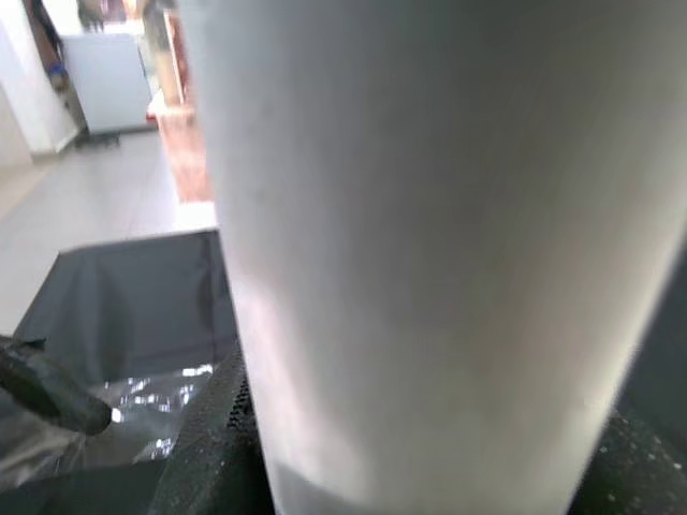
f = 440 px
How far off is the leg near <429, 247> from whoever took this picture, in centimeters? That's 4.5 cm.
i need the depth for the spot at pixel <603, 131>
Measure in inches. Depth: 1.7 in.
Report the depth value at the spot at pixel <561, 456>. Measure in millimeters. Roughly 62 mm.
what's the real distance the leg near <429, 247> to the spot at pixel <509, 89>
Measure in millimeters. Approximately 17 mm.
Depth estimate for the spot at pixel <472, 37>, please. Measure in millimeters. I'd say 38 mm.
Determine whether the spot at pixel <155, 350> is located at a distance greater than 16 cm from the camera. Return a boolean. True
